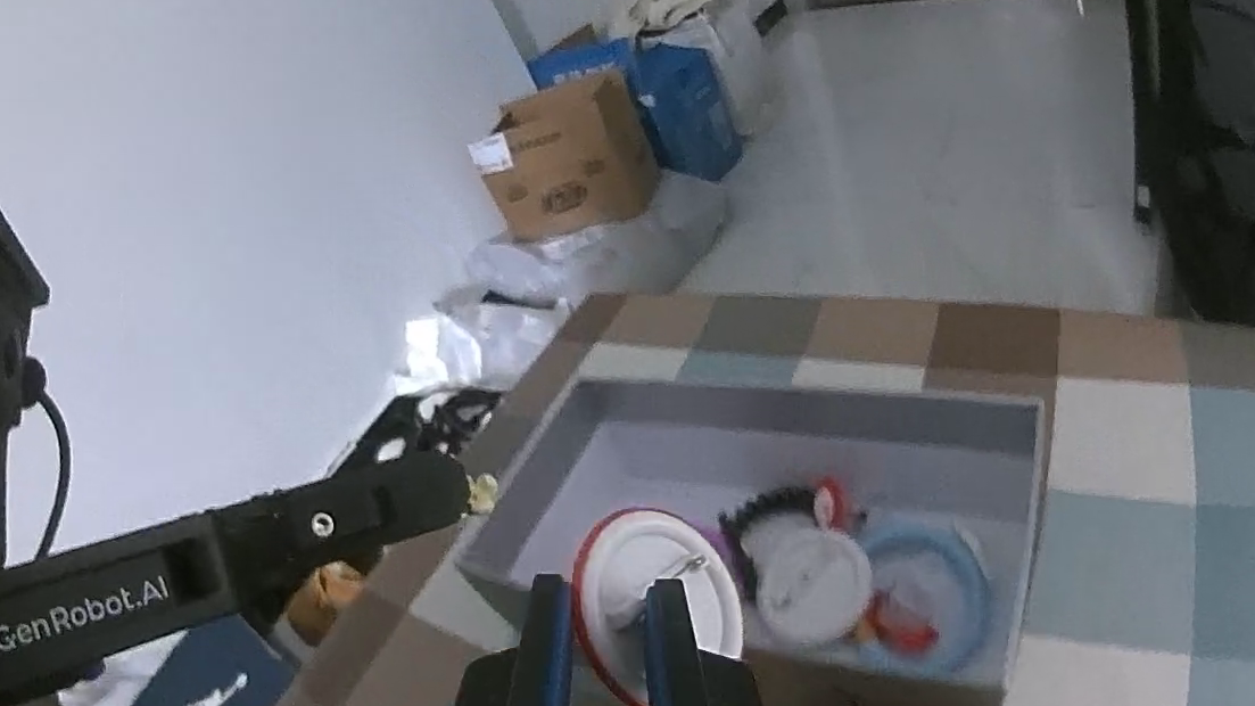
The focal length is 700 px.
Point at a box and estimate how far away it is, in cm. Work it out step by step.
Pixel: (563, 162)
Edges: (491, 191), (643, 132)
Apparent size = √((643 − 491)² + (191 − 132)²) = 163 px
Actual size ≈ 28.9 cm
Depth = focal length × actual size ÷ apparent size = 700 × 28.9 ÷ 163 = 124.1 cm
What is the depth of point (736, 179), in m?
1.427
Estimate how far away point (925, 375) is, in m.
0.299
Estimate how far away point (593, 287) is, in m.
1.159
